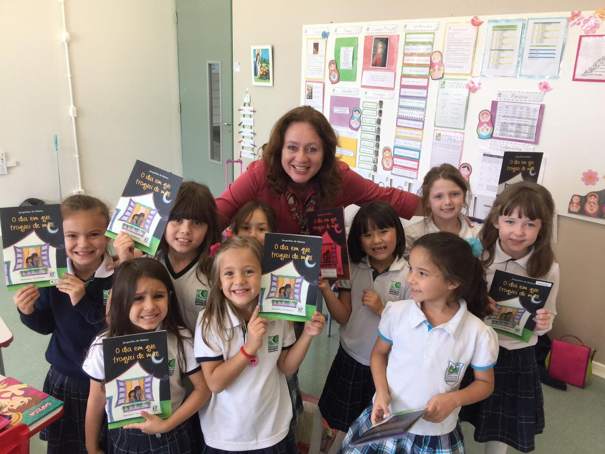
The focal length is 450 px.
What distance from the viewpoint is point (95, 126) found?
472 cm

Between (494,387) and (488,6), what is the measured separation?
2.09 meters

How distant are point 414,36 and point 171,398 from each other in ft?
8.51

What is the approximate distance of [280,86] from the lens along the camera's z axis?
13.1 ft

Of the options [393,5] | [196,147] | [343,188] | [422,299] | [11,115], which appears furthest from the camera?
[196,147]

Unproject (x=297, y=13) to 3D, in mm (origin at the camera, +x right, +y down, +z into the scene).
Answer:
(-40, -1742, 3684)

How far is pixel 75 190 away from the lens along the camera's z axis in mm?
4754

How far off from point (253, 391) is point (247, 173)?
0.89 metres

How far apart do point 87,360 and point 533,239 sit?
57.2 inches

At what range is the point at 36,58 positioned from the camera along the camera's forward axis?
4.19m

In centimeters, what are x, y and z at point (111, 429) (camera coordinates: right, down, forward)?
(-56, 60, 133)

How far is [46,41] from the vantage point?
422 cm

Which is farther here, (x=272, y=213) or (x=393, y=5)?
(x=393, y=5)

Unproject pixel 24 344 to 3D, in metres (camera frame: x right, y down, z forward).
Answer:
(-1.68, 0.71, 2.73)

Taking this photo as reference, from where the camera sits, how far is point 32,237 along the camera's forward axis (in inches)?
50.8

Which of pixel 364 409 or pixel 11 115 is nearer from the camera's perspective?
pixel 364 409

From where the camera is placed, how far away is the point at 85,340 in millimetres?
1465

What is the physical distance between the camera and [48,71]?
4.29 meters

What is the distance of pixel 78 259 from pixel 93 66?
12.6 ft

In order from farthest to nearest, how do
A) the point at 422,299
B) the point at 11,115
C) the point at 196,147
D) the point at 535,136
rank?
the point at 196,147
the point at 11,115
the point at 535,136
the point at 422,299

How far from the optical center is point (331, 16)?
11.2ft

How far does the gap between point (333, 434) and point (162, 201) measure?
1138 millimetres

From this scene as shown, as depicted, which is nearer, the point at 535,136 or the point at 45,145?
the point at 535,136
